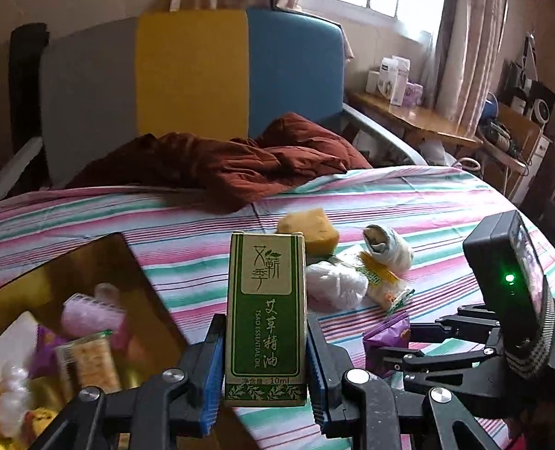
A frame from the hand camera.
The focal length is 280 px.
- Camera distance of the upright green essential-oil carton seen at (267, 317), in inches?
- The upright green essential-oil carton seen at (267, 317) sits 3.9 inches from the camera.
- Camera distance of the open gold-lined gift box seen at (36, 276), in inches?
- The open gold-lined gift box seen at (36, 276) sits 8.6 inches from the camera.
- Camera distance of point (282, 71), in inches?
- Point (282, 71) sits 35.0 inches from the camera.
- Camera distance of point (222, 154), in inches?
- Point (222, 154) sits 16.4 inches from the camera.
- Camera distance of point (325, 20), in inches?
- Point (325, 20) sits 35.2 inches from the camera.
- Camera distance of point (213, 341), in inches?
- Point (213, 341) sits 3.6 inches from the camera.
